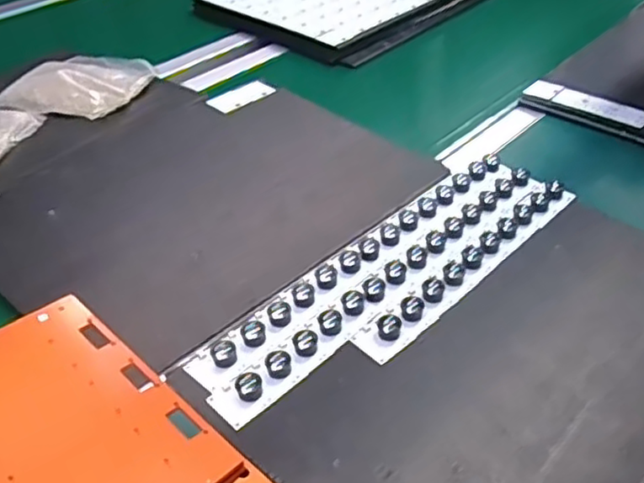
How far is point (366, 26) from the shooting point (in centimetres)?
109.2

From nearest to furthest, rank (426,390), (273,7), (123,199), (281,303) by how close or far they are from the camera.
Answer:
(426,390) < (281,303) < (123,199) < (273,7)

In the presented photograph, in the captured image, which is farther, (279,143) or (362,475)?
(279,143)

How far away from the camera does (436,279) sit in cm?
62.7

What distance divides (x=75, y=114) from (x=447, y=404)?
0.661m

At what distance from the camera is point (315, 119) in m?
0.819

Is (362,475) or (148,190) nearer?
(362,475)

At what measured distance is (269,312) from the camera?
1.993 feet

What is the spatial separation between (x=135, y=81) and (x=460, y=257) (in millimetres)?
576

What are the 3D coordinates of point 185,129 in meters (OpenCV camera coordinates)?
(-0.170, -0.140, 0.846)

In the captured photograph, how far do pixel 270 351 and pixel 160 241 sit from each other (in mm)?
209

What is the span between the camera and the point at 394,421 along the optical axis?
0.521 metres

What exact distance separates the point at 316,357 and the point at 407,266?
0.145m

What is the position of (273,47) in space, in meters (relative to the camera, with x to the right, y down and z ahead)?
(-0.079, -0.321, 1.121)

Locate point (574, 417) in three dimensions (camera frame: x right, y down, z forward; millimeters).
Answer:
(210, 147, 514)

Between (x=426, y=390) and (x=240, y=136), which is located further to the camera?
(x=240, y=136)

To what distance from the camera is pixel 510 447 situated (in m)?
0.495

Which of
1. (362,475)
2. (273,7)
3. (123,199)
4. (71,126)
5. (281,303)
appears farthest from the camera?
(273,7)

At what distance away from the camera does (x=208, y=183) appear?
75.8 centimetres

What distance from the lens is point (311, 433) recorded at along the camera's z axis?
515mm

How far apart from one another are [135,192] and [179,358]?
0.255 m

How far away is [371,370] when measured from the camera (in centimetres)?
56.2

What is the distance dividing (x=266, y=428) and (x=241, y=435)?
21mm
